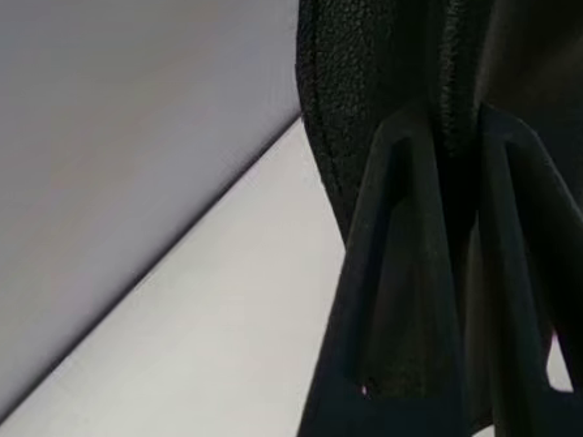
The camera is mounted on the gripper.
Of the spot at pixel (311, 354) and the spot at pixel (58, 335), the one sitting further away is the spot at pixel (58, 335).
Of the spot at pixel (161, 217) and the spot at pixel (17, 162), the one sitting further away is the spot at pixel (161, 217).
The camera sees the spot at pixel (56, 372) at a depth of 345 mm.
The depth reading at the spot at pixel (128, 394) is 326 mm.
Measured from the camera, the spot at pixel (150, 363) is 320 mm away.
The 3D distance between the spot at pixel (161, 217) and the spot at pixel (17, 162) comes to 71 mm.
